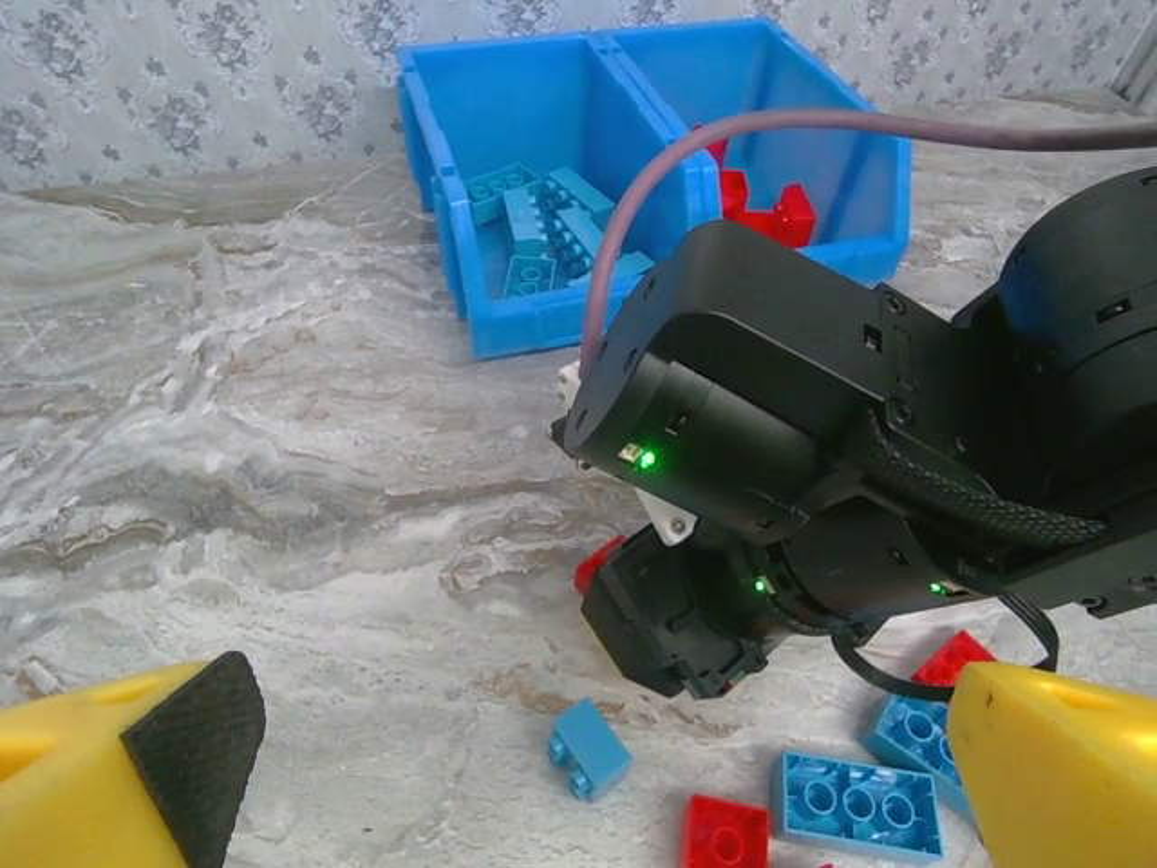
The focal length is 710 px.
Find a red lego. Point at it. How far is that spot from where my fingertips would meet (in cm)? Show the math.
Where the fingertips would meet: at (597, 702), depth ≈ 9.3 cm
Red lego: at (725, 832), depth ≈ 28.2 cm
Forward = object depth - fingertip depth = 28.2 - 9.3 = 18.9 cm
Right of the fingertips ≈ 5.4 cm
Down from the fingertips ≈ 12.4 cm
Straight-line distance = √(forward² + right² + down²) = √(18.9² + 5.4² + 12.4²) = 23.2 cm
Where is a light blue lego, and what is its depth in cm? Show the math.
Location: (874, 812)
Edge pixels: (772, 794), (938, 822)
Size in pixels = √((938 - 772)² + (822 - 794)²) = 168 px
Physical size ≈ 6.7 cm
Depth = focal length × physical size / size in pixels = 710 × 6.7 / 168 = 28.3 cm
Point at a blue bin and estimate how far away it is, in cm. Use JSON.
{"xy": [700, 73], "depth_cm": 58.3}
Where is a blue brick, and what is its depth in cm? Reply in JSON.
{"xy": [910, 733], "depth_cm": 30.8}
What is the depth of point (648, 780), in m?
0.312
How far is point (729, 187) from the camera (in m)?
0.577
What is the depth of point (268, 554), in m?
0.372
